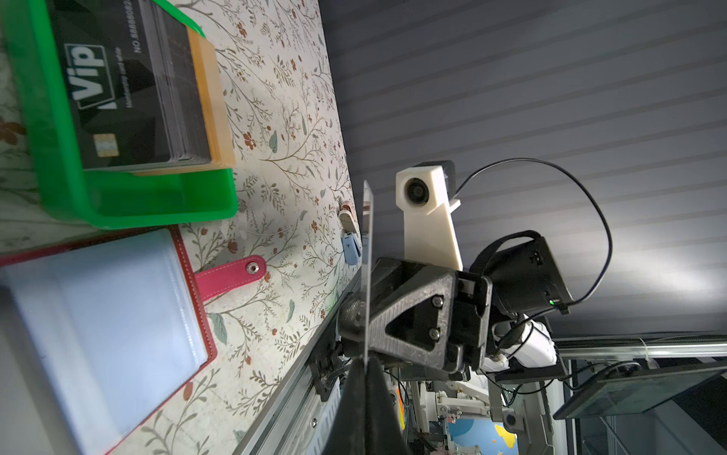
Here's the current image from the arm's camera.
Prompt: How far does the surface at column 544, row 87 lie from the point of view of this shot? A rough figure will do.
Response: approx. 56 cm

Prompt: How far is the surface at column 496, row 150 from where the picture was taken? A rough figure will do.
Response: approx. 60 cm

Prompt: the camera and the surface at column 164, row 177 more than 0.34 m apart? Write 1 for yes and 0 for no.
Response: 0

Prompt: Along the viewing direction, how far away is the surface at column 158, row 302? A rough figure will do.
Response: approx. 16 cm

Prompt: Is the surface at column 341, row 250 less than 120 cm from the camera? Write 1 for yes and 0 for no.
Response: 1

